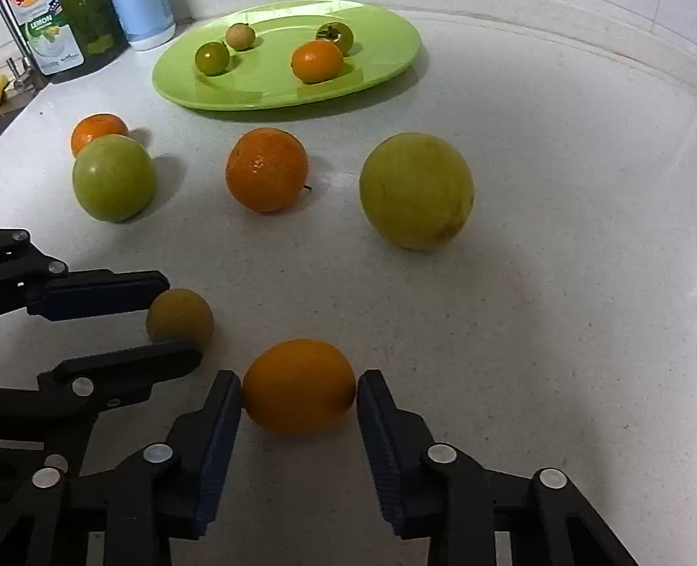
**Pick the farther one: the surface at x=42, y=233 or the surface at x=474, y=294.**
the surface at x=42, y=233

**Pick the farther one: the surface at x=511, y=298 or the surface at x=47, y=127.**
the surface at x=47, y=127

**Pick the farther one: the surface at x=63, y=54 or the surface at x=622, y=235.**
the surface at x=63, y=54

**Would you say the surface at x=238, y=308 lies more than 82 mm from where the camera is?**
yes

